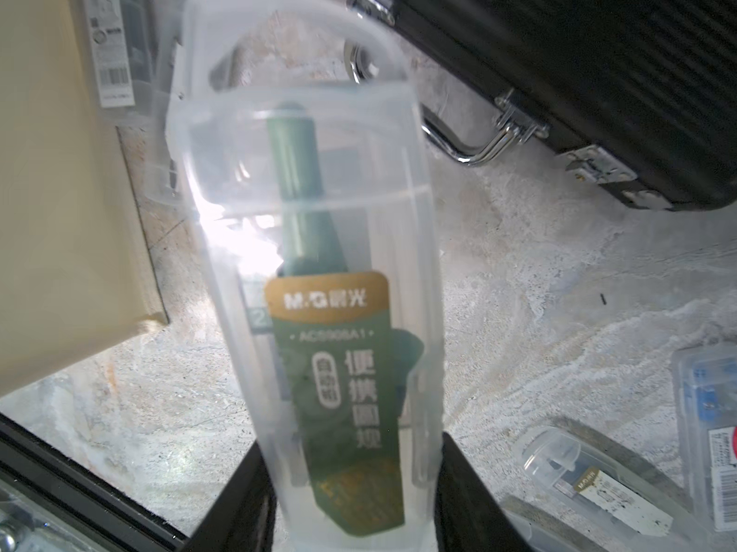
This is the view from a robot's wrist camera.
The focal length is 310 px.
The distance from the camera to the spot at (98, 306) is 19.3 cm.
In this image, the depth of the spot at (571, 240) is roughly 21.9 cm.
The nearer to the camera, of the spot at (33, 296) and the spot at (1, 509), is the spot at (33, 296).
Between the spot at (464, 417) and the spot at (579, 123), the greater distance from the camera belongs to the spot at (464, 417).
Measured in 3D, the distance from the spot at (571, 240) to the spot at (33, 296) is 32.2 cm.
